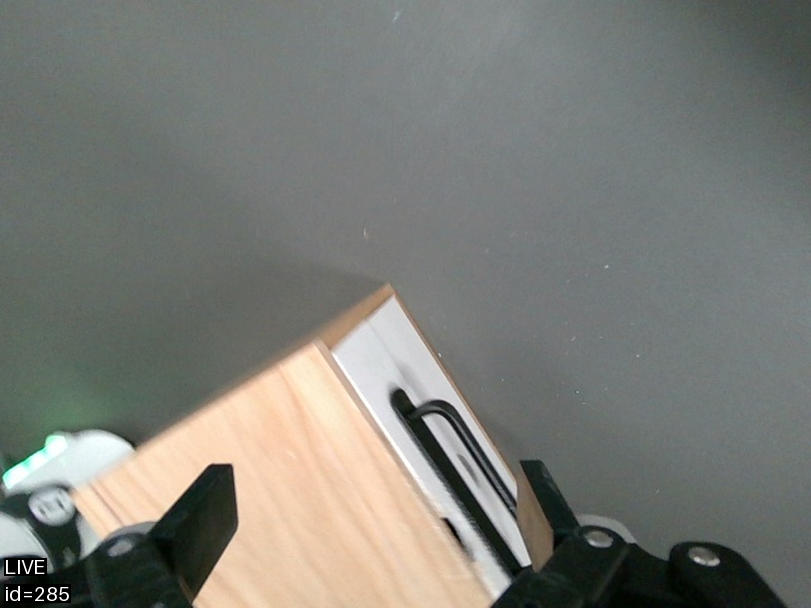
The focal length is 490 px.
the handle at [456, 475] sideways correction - Right by 0.046m
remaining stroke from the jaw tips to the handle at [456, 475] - 0.207m
